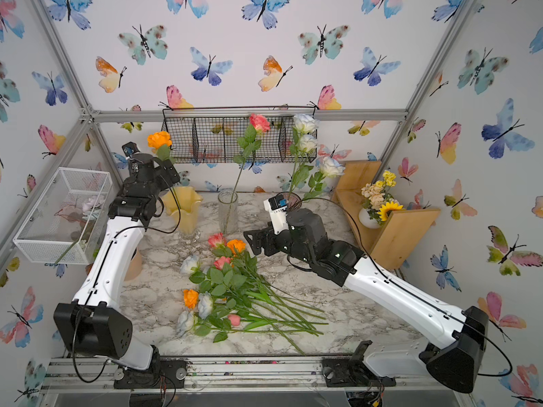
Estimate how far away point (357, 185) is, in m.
1.118
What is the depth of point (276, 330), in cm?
82.8
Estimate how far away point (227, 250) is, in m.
0.977
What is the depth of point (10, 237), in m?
0.588
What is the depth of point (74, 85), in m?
0.856
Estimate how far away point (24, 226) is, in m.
0.609
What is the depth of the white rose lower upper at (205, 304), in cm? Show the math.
Edges: (205, 290), (205, 318)
True span ~ 8.8 cm
Span in pixels = 318 - 290 = 28 px
Focal length ~ 260 px
Depth = focal length * true span / span in pixels = 260 * 8.8 / 28 = 81.7 cm
